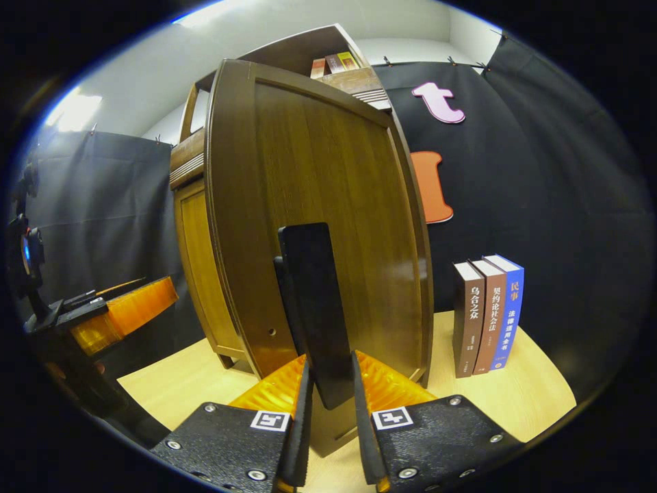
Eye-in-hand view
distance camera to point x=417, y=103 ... 67cm
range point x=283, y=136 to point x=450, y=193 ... 73cm
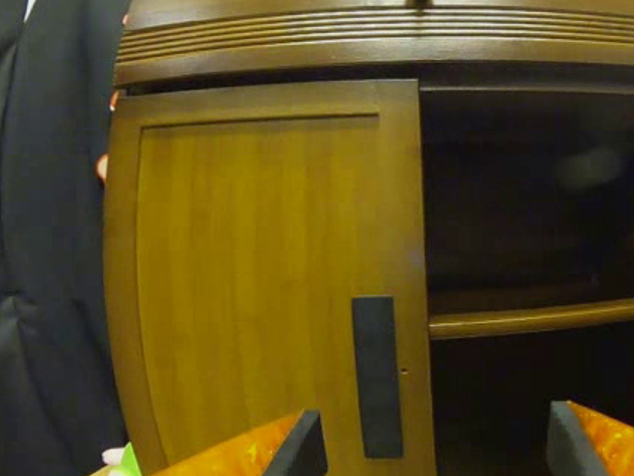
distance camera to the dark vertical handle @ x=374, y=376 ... 34cm
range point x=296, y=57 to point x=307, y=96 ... 4cm
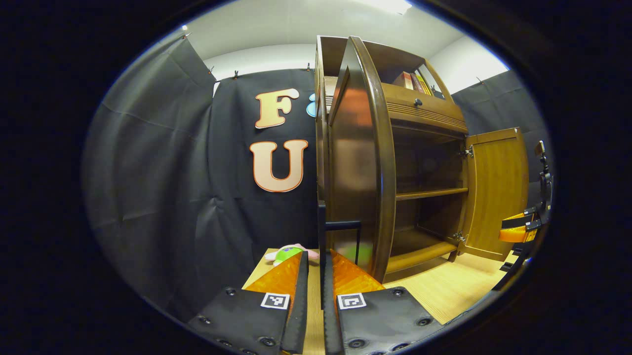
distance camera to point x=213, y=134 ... 80cm
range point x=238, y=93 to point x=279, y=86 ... 30cm
